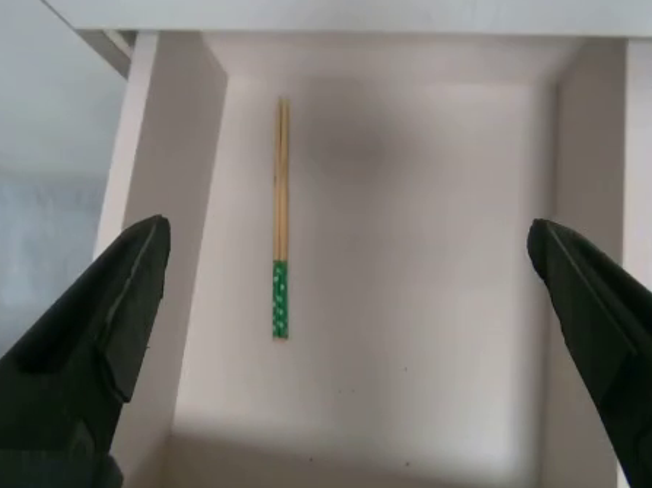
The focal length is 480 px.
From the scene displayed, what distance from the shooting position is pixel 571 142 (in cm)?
39.0

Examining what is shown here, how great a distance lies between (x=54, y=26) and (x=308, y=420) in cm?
36.6

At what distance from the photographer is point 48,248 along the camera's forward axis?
3.063 feet

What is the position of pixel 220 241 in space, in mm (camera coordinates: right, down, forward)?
(-103, -3, 466)

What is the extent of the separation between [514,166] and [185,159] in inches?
11.87

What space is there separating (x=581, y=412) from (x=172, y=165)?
364 millimetres

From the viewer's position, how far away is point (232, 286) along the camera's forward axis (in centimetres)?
46.1

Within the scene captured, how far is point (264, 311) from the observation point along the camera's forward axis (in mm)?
458

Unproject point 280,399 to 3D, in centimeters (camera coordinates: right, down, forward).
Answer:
(-4.2, 14.4, 43.9)

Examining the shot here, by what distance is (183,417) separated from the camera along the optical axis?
442 millimetres

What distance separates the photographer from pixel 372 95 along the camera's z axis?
0.471 metres

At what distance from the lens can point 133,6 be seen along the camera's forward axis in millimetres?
285

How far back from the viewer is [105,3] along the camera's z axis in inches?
11.18

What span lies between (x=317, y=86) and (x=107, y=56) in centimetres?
20.5

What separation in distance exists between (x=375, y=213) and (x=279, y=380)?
184mm

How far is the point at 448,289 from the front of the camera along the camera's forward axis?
1.464ft

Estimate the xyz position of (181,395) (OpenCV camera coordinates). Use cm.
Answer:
(-13.6, 14.3, 44.4)

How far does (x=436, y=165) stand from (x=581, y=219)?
145 mm
